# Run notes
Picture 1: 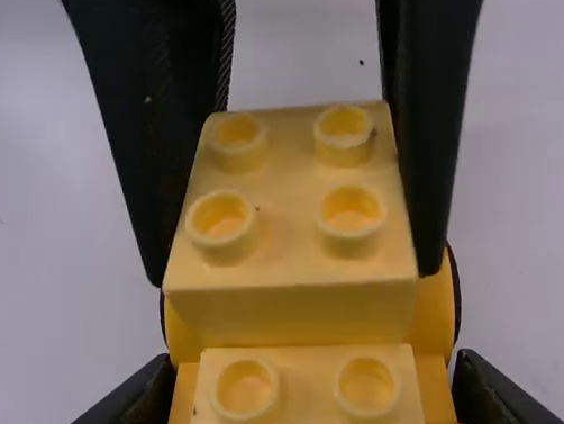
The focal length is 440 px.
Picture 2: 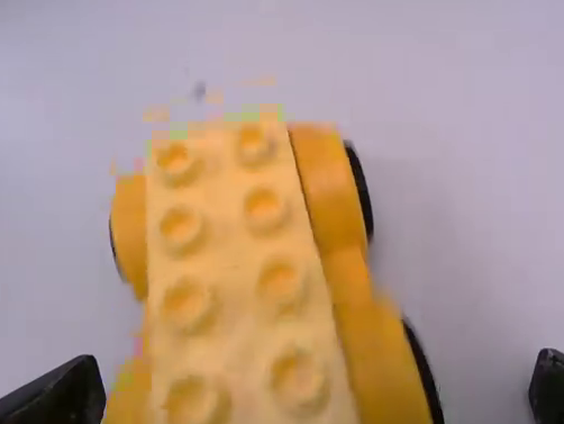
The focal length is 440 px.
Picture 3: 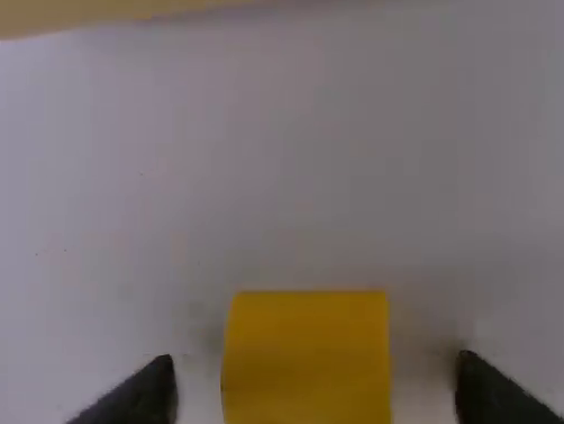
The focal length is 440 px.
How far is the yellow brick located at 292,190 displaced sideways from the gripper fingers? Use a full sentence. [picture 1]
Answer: Taken left-right from the claw, the yellow brick located at 292,190 is located 4 millimeters to the left.
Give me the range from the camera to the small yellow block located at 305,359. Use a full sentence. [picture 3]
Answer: Relative to the camera, the small yellow block located at 305,359 sits at a depth of 78 millimeters.
